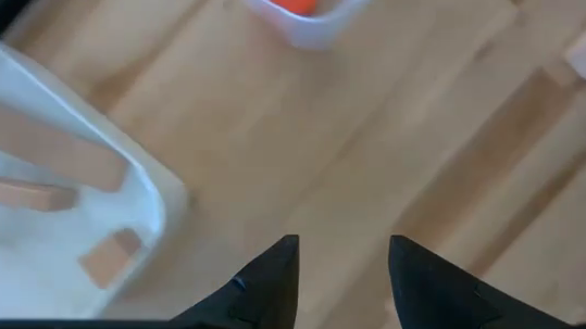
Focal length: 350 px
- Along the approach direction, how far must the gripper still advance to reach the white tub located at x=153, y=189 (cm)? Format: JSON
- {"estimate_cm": 9.9}
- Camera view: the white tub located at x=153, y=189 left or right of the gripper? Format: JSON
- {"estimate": "left"}
